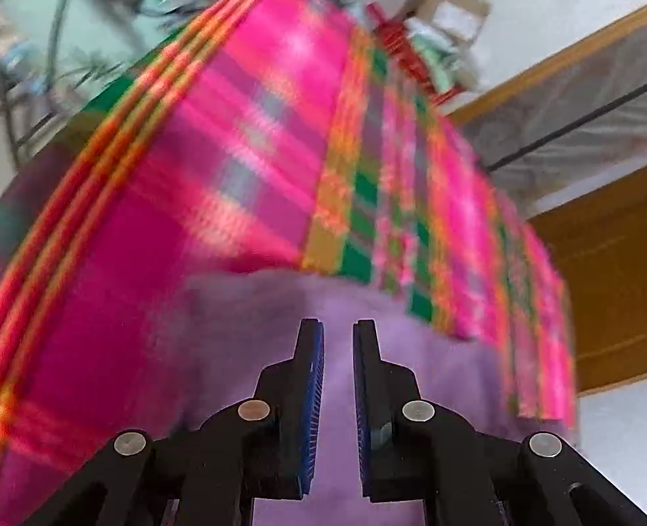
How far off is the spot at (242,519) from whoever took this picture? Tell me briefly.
About 5.6 centimetres.
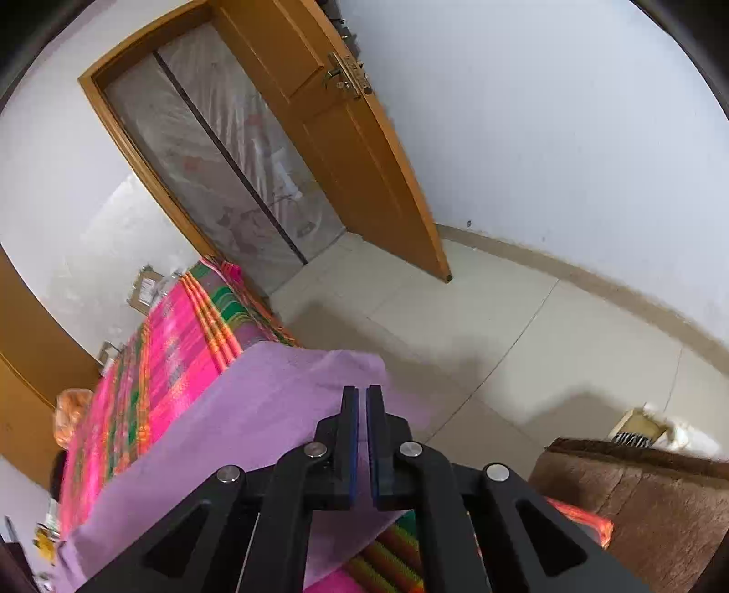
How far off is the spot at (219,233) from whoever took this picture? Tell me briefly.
About 150.2 centimetres.
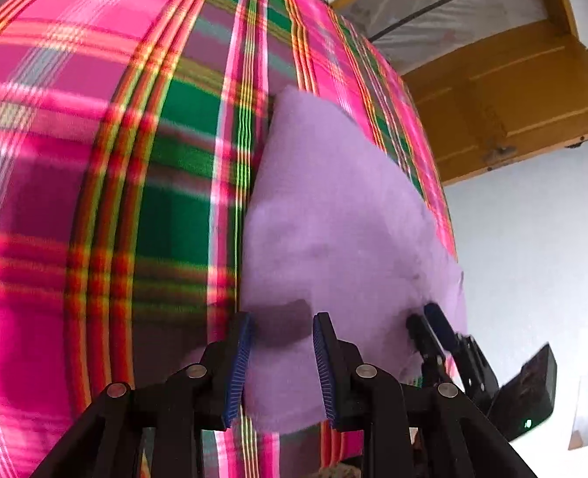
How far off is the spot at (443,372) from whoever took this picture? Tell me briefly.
About 17.7 centimetres.
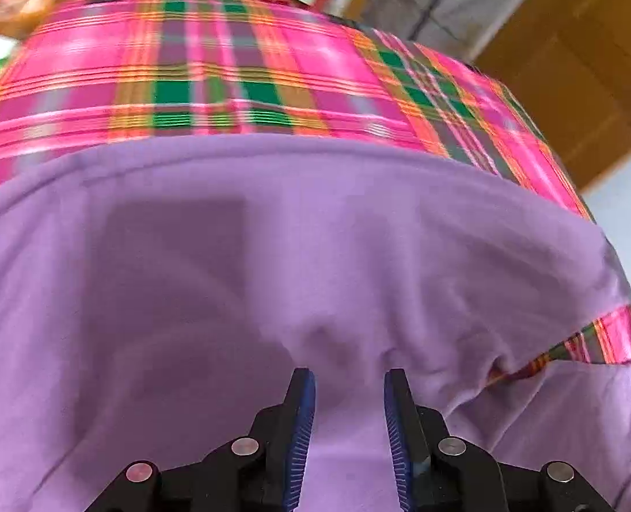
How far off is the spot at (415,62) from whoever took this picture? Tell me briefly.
About 43.2 centimetres.
